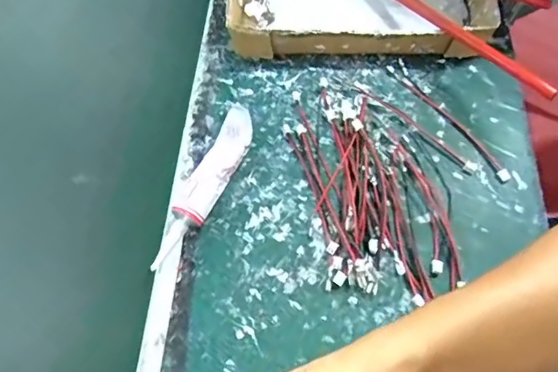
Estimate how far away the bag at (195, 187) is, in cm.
36.7
